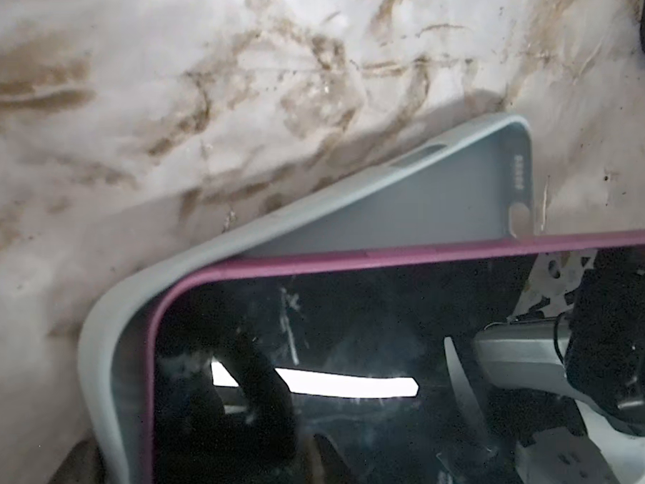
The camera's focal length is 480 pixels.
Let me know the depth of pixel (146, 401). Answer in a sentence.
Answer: That's 8.7cm.
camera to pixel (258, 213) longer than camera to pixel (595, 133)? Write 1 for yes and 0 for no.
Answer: 0
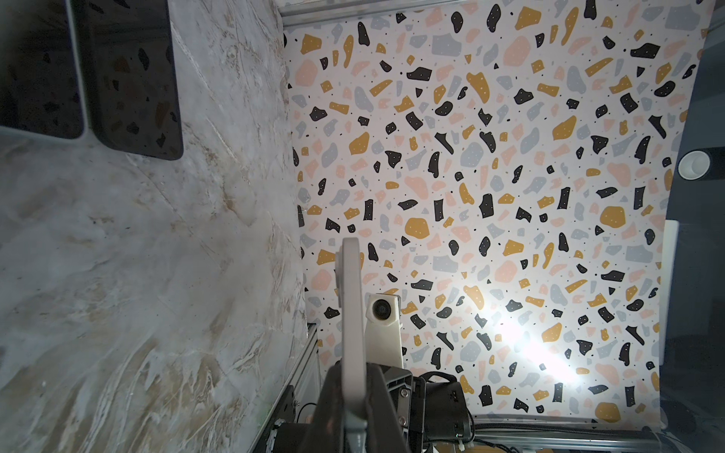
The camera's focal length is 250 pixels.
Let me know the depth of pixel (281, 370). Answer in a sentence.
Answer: That's 48.5cm.
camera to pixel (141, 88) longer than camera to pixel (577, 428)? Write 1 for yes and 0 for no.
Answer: 0
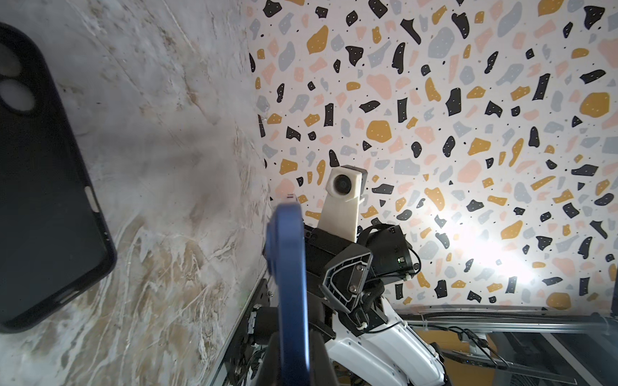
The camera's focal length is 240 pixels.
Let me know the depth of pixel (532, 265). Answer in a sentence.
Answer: That's 70.2cm.
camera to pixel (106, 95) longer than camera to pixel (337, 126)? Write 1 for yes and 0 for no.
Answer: 0
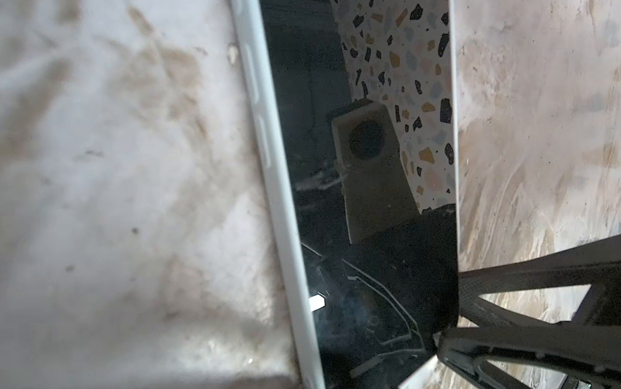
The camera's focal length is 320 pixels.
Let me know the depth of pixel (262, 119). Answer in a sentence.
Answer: That's 8.0cm.
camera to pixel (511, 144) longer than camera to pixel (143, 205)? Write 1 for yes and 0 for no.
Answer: 1
